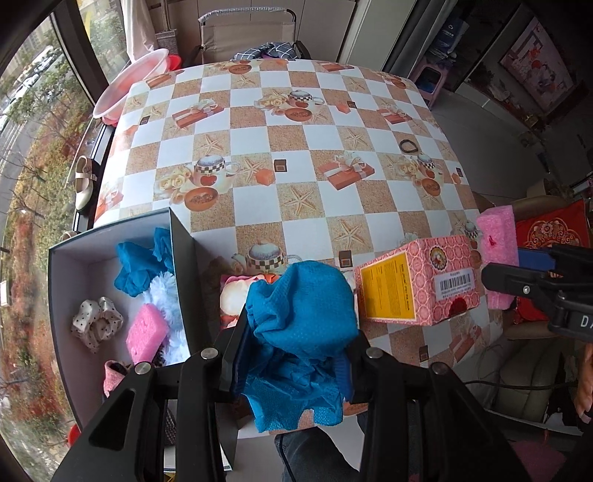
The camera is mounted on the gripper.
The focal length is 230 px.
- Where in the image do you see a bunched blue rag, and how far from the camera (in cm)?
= 300,315, 8.1 cm
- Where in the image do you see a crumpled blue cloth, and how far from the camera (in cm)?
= 138,265, 22.7 cm
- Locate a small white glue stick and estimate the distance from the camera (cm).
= no small white glue stick in view
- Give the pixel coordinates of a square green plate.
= not visible
